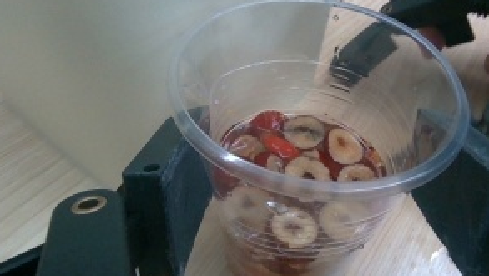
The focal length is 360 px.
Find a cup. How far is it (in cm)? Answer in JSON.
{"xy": [279, 56], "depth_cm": 10.7}
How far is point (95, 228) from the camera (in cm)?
6.1
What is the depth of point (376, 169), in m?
0.100
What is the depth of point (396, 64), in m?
0.097
